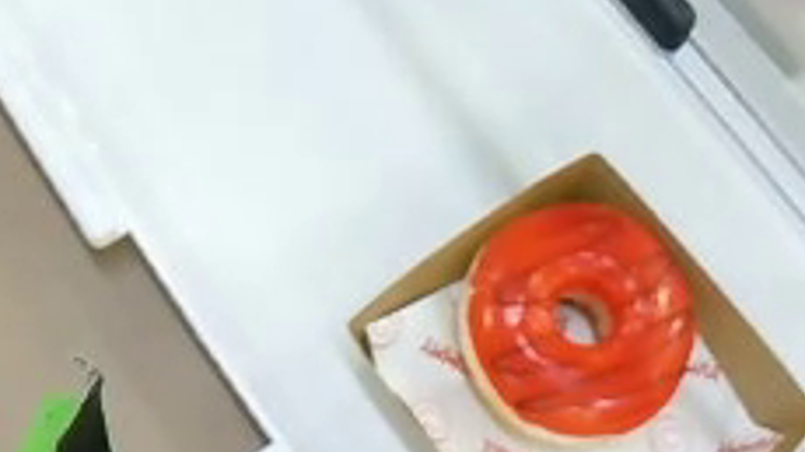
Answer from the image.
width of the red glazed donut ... 8.9 cm
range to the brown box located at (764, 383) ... 48.4 cm
